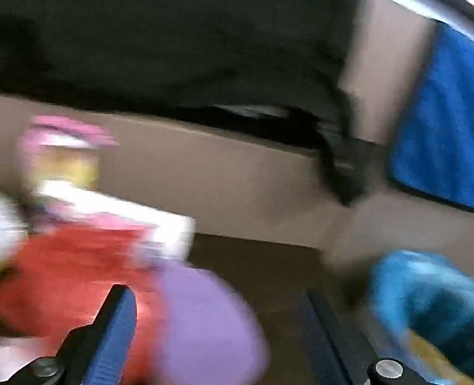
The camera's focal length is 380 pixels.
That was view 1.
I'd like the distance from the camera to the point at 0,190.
303 millimeters

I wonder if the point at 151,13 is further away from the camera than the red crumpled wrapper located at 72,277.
yes

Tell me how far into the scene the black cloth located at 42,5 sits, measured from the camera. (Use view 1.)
211 millimeters

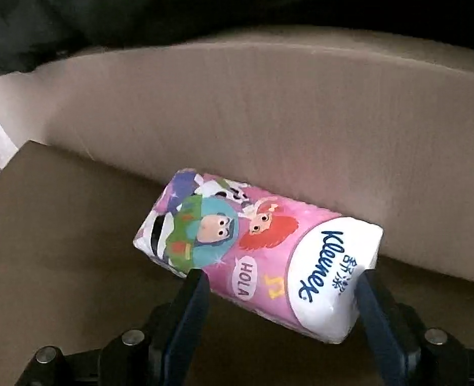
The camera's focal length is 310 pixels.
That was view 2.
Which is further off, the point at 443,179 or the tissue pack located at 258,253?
the tissue pack located at 258,253

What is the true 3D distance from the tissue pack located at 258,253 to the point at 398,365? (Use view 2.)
72 millimeters

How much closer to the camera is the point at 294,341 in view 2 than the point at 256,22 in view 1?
132 millimeters

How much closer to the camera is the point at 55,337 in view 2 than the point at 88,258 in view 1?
56 millimeters

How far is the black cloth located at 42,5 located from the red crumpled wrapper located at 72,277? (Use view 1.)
181 millimeters

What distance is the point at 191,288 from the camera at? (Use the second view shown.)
103 millimeters

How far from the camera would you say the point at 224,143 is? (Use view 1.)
317 millimeters

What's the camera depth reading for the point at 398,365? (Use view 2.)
61 millimeters

